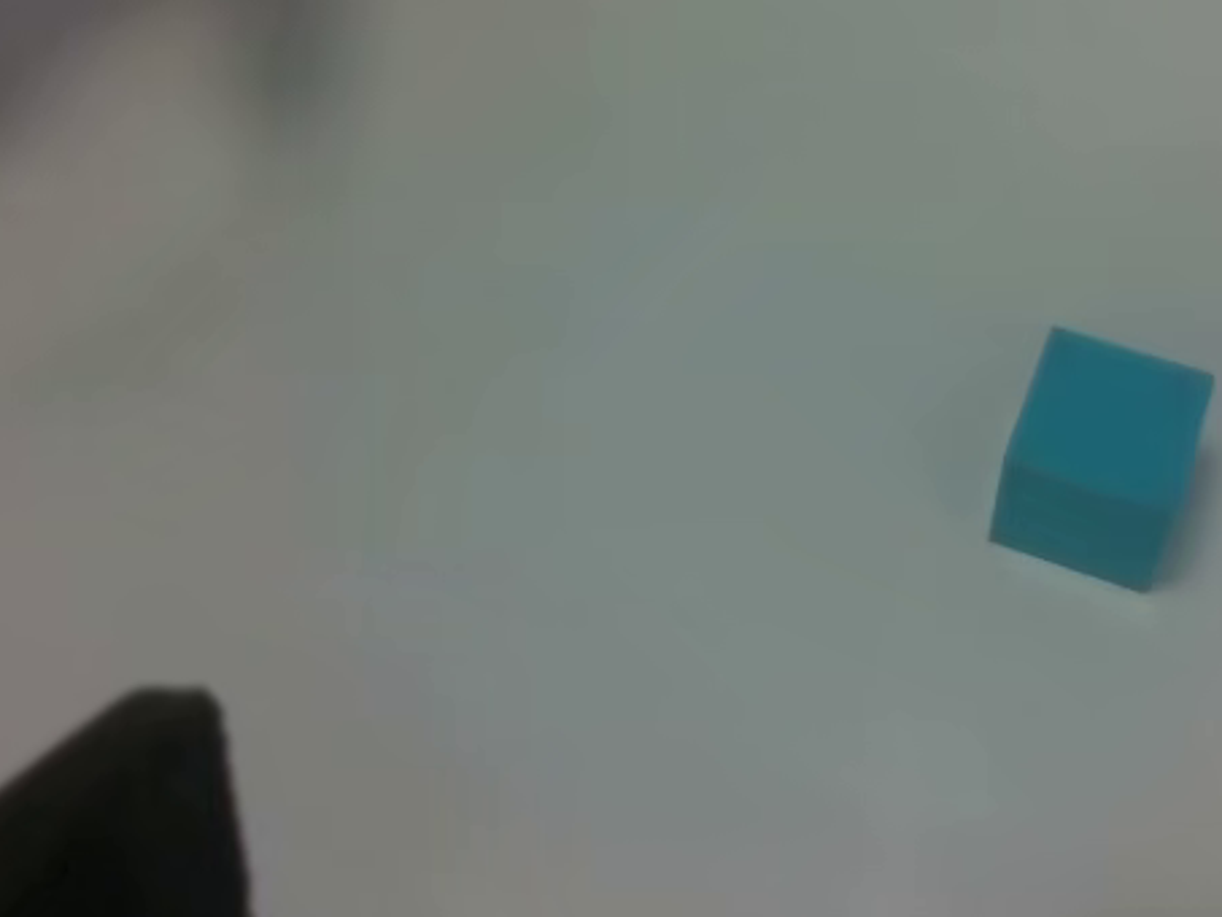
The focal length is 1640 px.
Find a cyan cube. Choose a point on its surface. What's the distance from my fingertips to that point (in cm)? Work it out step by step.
Where the fingertips would meet: pixel (803, 743), depth ≈ 12.0 cm
Cyan cube: pixel (1107, 432), depth ≈ 40.2 cm
Forward = object depth − fingertip depth = 40.2 − 12.0 = 28.2 cm
Right of the fingertips ≈ 8.0 cm
Down from the fingertips ≈ -0.6 cm
Distance = √(forward² + right² + down²) = √(28.2² + 8.0² + (-0.6)²) = 29.3 cm
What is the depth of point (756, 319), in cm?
48.1
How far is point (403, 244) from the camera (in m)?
0.50
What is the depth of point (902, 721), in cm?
40.0
